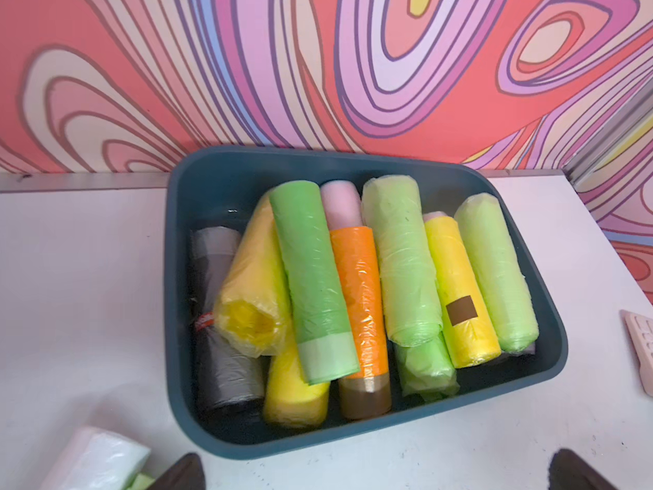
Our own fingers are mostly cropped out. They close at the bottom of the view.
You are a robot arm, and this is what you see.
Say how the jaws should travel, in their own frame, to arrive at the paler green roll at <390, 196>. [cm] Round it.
2 centimeters to the right, then 0 centimeters up, then 26 centimeters forward
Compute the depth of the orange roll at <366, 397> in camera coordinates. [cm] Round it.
28 centimeters
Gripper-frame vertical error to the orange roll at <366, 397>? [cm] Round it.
12 centimeters down
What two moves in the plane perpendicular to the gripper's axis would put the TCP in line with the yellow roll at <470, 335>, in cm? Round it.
8 centimeters to the right, then 9 centimeters down
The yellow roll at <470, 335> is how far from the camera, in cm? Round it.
30 centimeters
